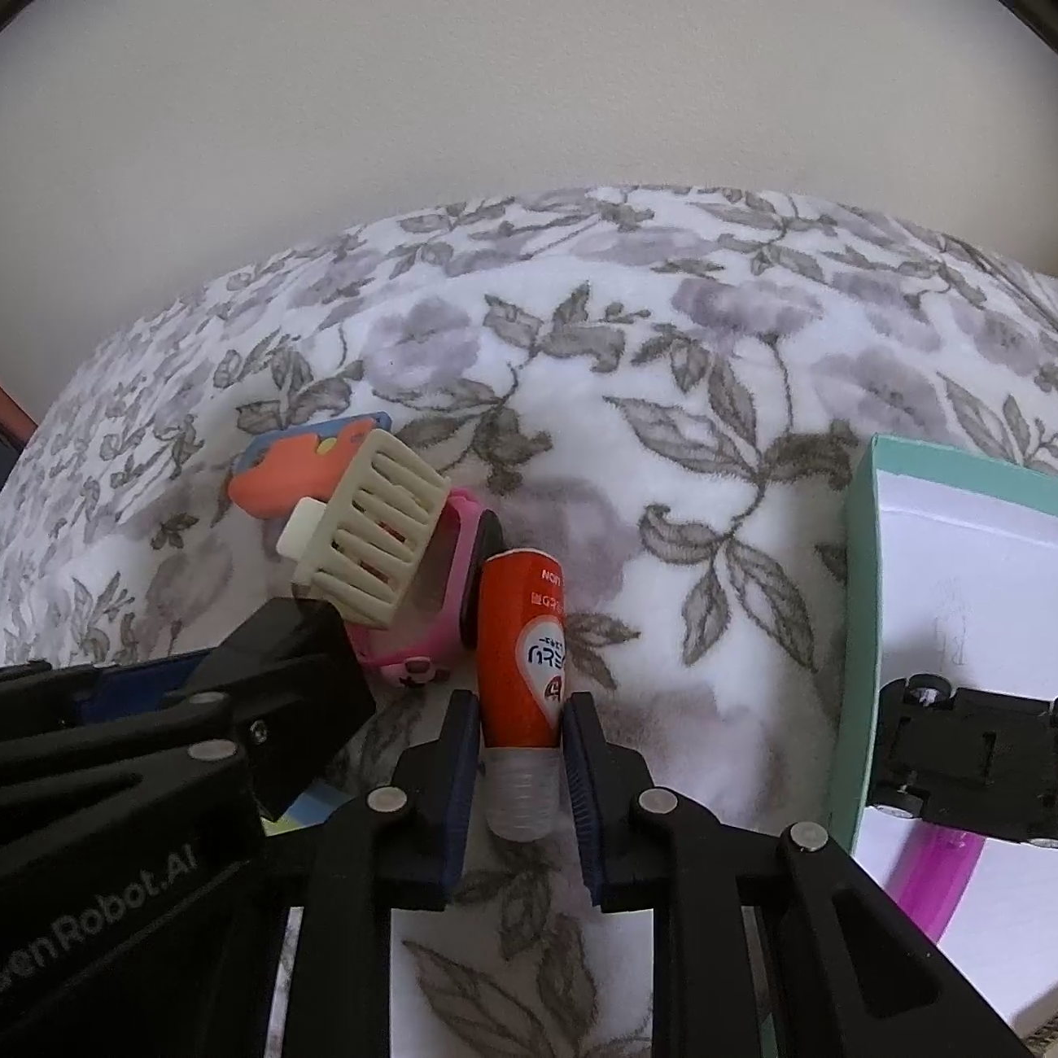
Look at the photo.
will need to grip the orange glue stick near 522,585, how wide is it 21 millimeters.
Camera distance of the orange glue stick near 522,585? 130 millimeters.
